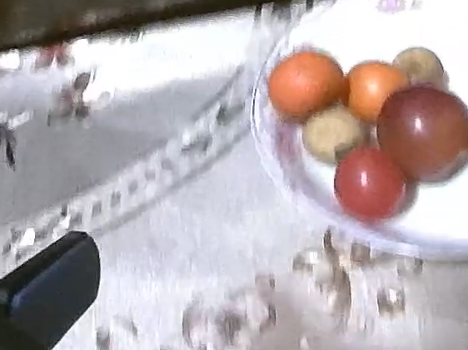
### Is the large dark red fruit at (424, 125) too wide to fit in a gripper that opens to 2cm?
yes

### Left or right: which way does the large dark red fruit at (424, 125) travel to reach the small yellow-green round fruit at (331, 134) in this shot?
left

